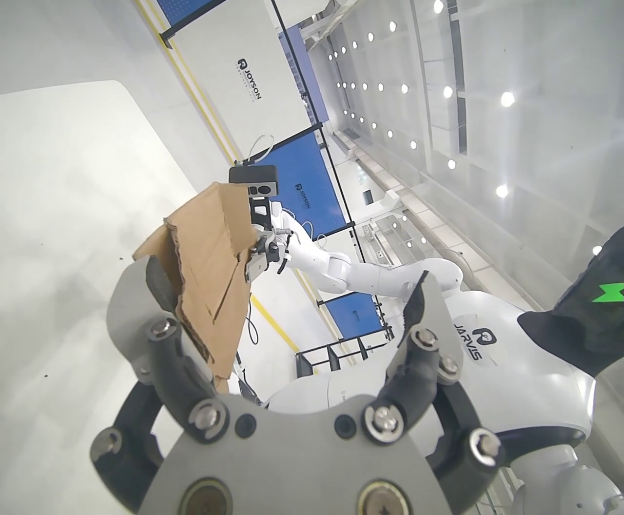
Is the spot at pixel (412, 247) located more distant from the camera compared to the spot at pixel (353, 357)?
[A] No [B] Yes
B
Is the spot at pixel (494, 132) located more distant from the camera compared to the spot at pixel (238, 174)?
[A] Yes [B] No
A
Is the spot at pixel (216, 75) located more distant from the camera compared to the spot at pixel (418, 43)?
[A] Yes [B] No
B
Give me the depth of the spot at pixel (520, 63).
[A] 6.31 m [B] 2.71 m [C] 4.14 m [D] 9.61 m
B
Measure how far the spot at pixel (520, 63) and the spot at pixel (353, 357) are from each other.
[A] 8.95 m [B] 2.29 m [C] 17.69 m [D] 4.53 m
D
